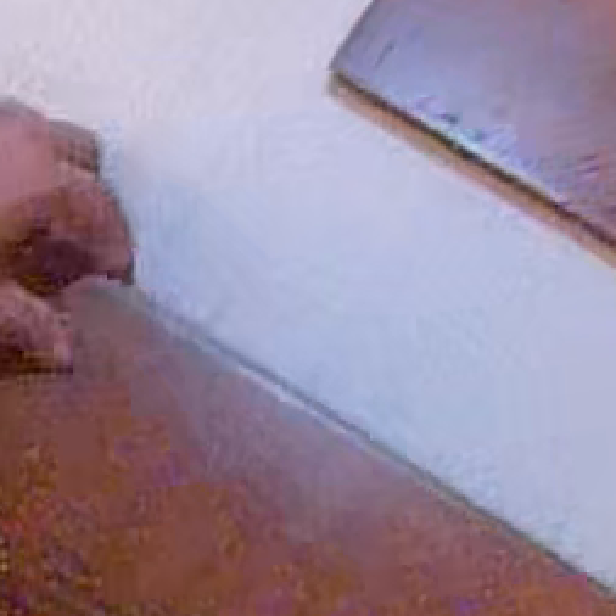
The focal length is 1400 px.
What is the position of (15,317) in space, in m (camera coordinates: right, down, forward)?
(-0.115, 0.004, 0.564)

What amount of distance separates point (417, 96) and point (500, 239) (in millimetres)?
75

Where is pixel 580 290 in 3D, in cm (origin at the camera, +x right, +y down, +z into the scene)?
(12.5, -0.8, 63.5)

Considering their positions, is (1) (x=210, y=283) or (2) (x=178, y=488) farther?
(1) (x=210, y=283)

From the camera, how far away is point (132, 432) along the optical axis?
1.913 feet

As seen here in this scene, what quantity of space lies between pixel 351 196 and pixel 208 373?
121 millimetres

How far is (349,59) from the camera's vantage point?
64.4 centimetres

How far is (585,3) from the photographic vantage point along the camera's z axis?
2.071 ft

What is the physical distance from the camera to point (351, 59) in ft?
2.113

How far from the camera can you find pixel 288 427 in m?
0.591

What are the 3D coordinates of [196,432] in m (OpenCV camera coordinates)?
(-0.046, 0.052, 0.587)

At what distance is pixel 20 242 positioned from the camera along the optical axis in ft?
1.814

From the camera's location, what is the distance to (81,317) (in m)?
0.571

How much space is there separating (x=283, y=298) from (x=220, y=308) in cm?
3.0

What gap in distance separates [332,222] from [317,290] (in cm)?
3.2

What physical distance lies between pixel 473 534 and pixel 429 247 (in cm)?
13.7

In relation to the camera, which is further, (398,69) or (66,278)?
(398,69)

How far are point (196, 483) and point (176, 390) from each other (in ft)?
0.130

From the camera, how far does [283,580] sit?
58.6 centimetres

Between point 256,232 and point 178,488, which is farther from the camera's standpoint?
point 256,232

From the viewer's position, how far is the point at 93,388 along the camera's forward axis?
0.579m
